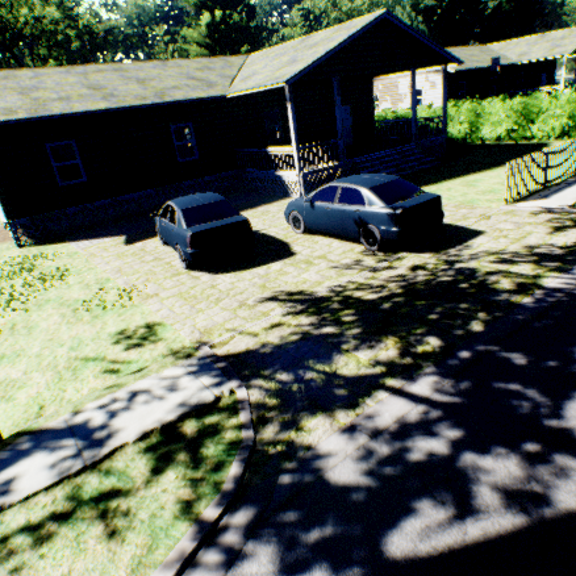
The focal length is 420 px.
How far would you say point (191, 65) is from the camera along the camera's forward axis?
2205 cm

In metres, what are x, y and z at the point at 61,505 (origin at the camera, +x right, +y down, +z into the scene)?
(-2.40, 2.30, 4.58)

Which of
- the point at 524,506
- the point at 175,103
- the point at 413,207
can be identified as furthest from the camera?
the point at 175,103

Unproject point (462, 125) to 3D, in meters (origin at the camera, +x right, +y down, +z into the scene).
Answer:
(10.81, -10.07, 25.60)

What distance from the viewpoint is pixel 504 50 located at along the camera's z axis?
40896 mm

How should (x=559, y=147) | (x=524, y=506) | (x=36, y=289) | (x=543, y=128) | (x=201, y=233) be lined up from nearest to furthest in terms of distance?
1. (x=524, y=506)
2. (x=201, y=233)
3. (x=36, y=289)
4. (x=559, y=147)
5. (x=543, y=128)

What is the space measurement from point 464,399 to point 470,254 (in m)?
5.01

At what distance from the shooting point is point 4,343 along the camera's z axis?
8.69 m

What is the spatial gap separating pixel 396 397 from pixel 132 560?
338 centimetres

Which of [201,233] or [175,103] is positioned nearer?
[201,233]

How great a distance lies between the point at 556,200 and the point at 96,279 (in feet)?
43.5

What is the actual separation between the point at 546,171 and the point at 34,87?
19.5 meters

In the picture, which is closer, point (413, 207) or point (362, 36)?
point (413, 207)

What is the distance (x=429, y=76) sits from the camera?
34.7 meters

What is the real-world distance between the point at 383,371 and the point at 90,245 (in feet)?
42.2

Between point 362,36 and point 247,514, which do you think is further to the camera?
point 362,36

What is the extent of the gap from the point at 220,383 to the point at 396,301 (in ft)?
11.7

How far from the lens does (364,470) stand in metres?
4.50

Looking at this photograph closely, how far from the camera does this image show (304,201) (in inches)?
465

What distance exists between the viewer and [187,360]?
6.89 metres

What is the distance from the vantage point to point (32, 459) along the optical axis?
5.29 metres

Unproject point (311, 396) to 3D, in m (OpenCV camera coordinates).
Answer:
(0.31, 1.46, 5.70)

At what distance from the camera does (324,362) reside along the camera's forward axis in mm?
6357
